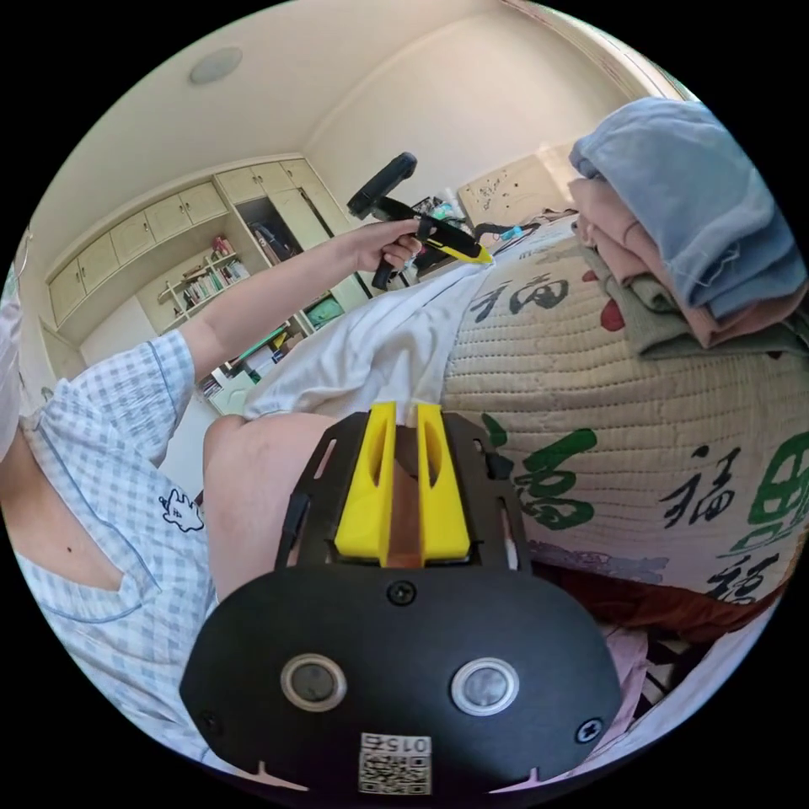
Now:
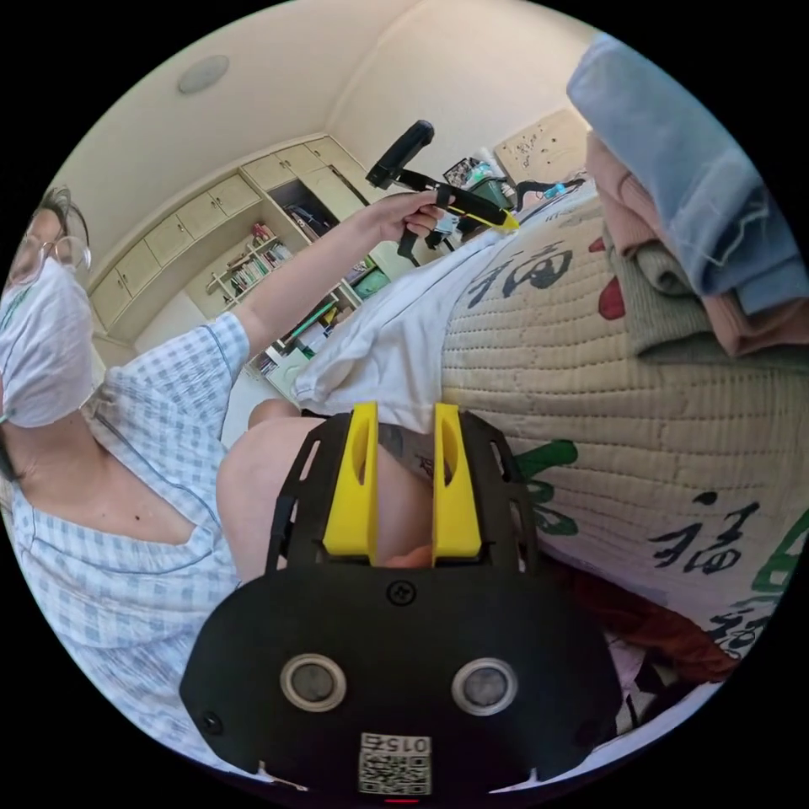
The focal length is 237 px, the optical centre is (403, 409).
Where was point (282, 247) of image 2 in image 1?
[240, 264]
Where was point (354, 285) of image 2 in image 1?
[306, 311]
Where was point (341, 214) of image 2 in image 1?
[303, 239]
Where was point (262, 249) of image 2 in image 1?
[219, 263]
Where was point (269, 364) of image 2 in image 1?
[213, 386]
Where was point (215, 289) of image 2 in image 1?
[166, 299]
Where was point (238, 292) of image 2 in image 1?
[189, 306]
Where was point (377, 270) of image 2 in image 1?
[330, 298]
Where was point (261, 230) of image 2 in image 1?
[222, 244]
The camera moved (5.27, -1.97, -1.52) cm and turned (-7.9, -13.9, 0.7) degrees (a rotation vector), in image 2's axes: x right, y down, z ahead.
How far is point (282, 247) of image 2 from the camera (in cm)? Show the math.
In image 1: (240, 264)
Lens distortion: too large to triangulate
Depth by eye ~ 227.9 cm
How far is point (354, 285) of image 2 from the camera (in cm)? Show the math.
In image 1: (306, 311)
Lens distortion: too large to triangulate
Depth by eye ~ 244.7 cm
